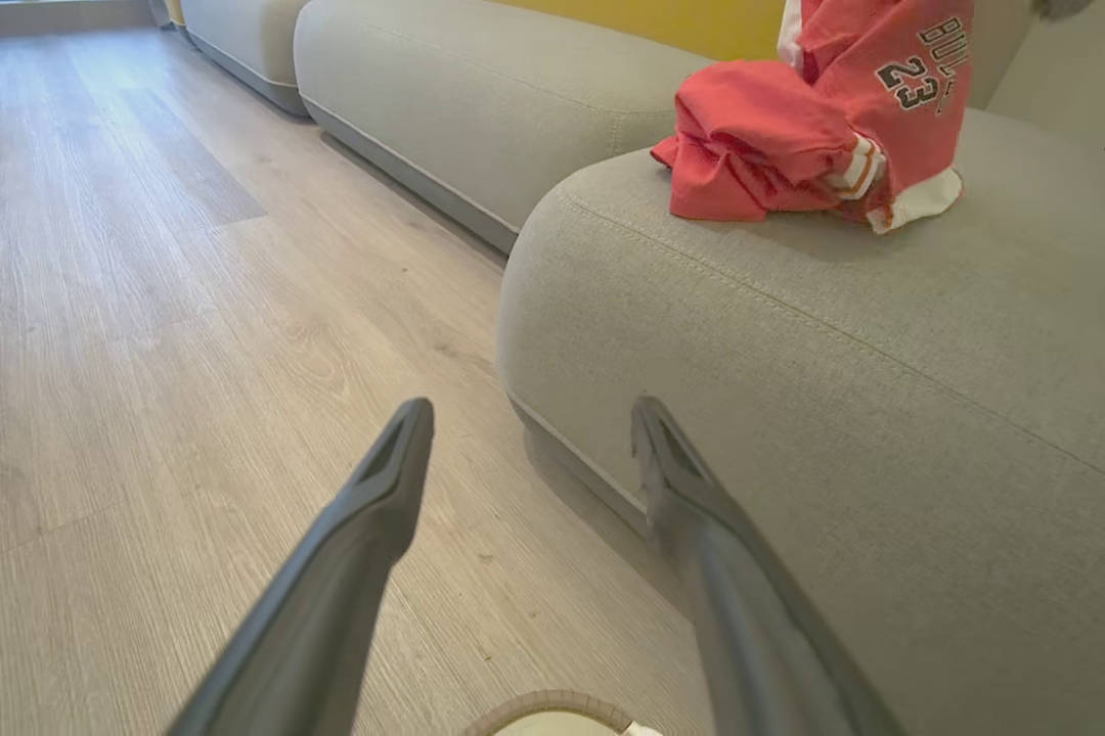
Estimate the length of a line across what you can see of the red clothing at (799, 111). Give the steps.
Real size ≈ 19.0 cm
Opposite edges: (675, 107), (963, 118)
Size in the image = sqrt((963 - 675)^2 + (118 - 107)^2) = 288 px
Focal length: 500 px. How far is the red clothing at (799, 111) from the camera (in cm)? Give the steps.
Depth = focal length * real size / size in the image = 500 * 19.0 / 288 = 33.0 cm
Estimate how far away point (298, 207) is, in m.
1.088
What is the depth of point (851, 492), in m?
0.298
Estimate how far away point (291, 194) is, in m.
1.133
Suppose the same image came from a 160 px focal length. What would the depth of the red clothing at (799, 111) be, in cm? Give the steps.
Depth = focal length * real size / size in the image = 160 * 19.0 / 288 = 10.6 cm
